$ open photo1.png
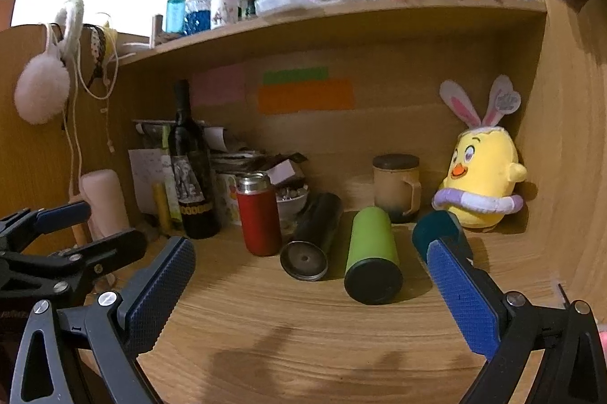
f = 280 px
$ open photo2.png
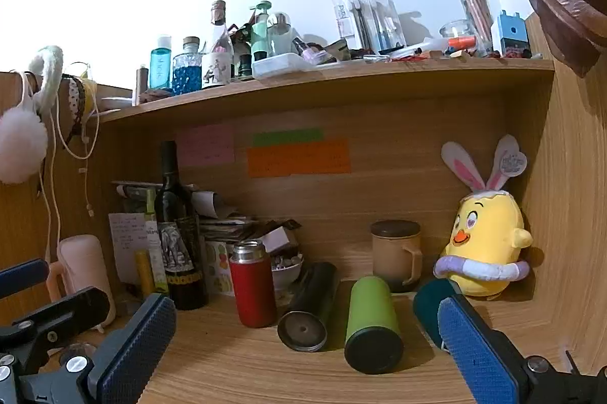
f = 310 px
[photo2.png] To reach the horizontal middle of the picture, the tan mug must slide right.
